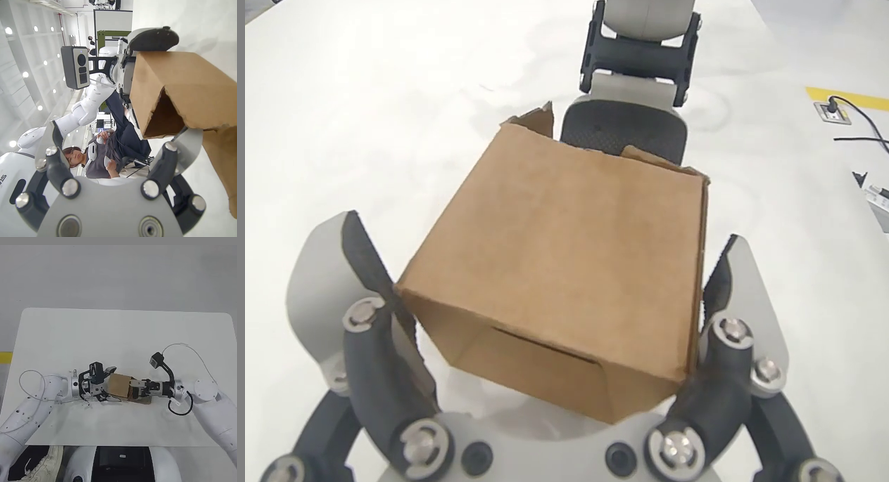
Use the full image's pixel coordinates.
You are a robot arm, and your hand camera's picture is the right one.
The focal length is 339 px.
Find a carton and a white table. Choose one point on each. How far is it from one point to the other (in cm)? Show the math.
Carton: pixel (575, 258), depth: about 9.4 cm
White table: pixel (259, 162), depth: about 22.6 cm
Offset across the image: about 21.8 cm
Depth offset = 22.6 - 9.4 = 13.2 cm
Total distance = sqrt(offset across the image^2 + depth offset^2) = sqrt(21.8^2 + 13.2^2) = 25.5 cm
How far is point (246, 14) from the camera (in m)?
1.752
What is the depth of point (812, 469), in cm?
6.1
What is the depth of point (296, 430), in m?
0.134
